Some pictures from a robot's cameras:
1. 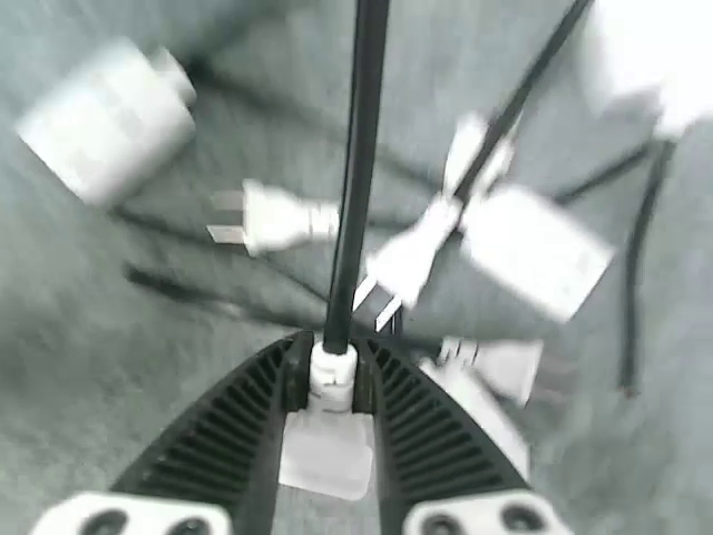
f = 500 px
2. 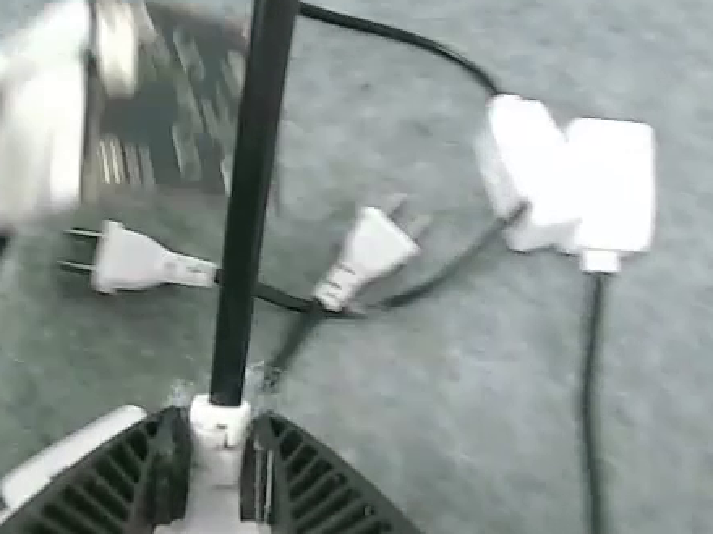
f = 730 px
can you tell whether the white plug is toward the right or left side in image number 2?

Right

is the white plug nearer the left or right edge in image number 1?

Left

